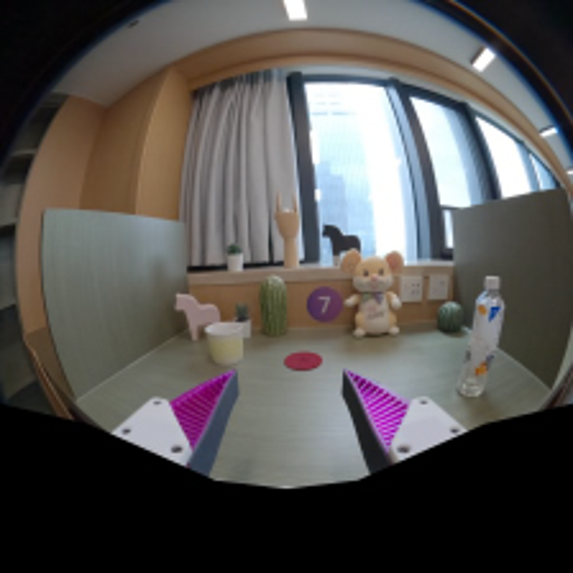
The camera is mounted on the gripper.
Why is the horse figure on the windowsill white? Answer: The horse figure on the windowsill is actually black, not white.
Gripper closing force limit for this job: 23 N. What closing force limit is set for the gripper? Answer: 23 N
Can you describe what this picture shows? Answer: A two-fingered gripper faces a grey-green desk by a window, with a plush toy, a bottle, a cup and several small ornaments.
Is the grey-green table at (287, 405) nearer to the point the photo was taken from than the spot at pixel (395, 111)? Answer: yep
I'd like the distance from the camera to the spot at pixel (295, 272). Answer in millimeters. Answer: 729
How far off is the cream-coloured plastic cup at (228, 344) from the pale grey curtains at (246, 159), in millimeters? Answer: 916
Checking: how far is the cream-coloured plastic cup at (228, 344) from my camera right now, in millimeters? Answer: 489
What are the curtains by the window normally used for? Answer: Blocking light and giving privacy
